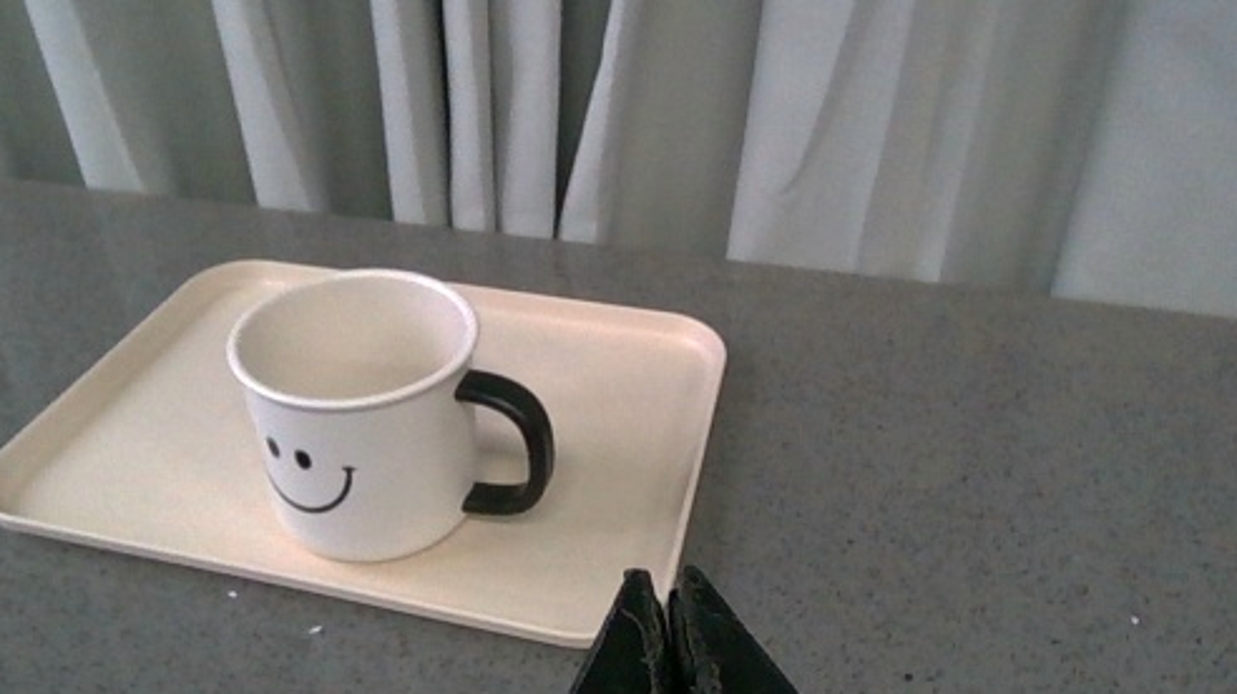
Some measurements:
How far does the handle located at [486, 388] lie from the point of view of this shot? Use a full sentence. The estimated depth of the handle located at [486, 388] from the camera is 37.1 cm.
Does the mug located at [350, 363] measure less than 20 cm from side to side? yes
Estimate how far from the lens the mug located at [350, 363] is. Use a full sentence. The mug located at [350, 363] sits 42.8 cm from the camera.
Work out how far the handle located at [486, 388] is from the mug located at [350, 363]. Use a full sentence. The distance separating the handle located at [486, 388] and the mug located at [350, 363] is roughly 8.6 cm.
